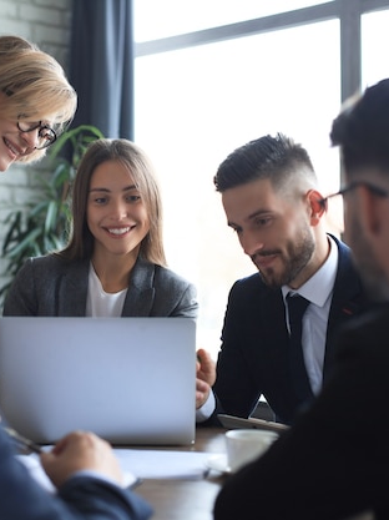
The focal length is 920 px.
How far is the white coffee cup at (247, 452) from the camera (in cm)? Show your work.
Opposite edges: (225, 436), (278, 436)
True span ~ 9.7 cm
Span in pixels = 278 - 225 = 53 px
Distance = focal length * true span / span in pixels = 920 * 9.7 / 53 = 168.4 cm
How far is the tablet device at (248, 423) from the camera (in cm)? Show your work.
Opposite edges: (217, 419), (288, 427)
True span ~ 15.7 cm
Span in pixels = sqrt((288 - 217)**2 + (427 - 419)**2) = 71 px
Distance = focal length * true span / span in pixels = 920 * 15.7 / 71 = 203.4 cm
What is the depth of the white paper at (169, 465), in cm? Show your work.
Opposite edges: (114, 453), (213, 456)
True span ~ 19.1 cm
Span in pixels = sqrt((213 - 114)**2 + (456 - 453)**2) = 99 px
Distance = focal length * true span / span in pixels = 920 * 19.1 / 99 = 177.5 cm
